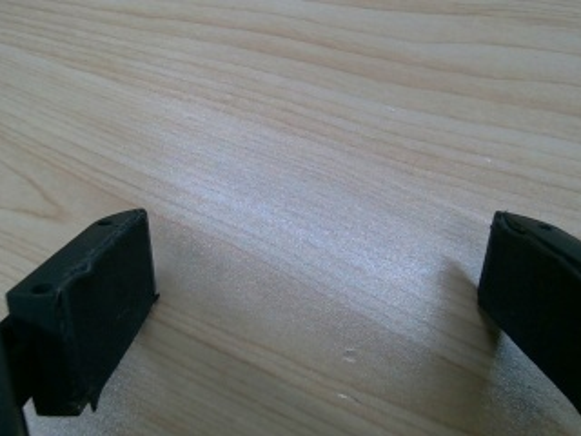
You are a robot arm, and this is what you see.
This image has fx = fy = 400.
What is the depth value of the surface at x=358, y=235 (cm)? Roughly 10.7 cm from the viewpoint.
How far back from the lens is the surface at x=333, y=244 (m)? That's 0.105 m.
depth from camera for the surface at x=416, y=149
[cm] I'd say 12.0 cm.
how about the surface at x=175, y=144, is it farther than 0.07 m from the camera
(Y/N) Y
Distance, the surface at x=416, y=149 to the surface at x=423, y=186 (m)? 0.013 m or so.
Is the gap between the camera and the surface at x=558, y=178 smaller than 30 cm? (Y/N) Y
